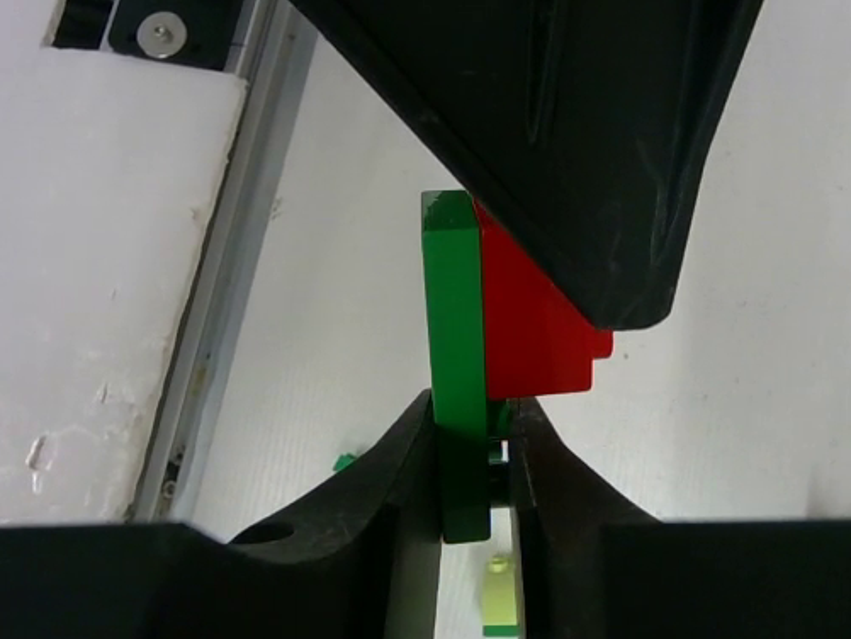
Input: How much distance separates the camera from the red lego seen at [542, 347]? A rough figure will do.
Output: 12 centimetres
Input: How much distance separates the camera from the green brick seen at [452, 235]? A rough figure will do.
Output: 11 centimetres
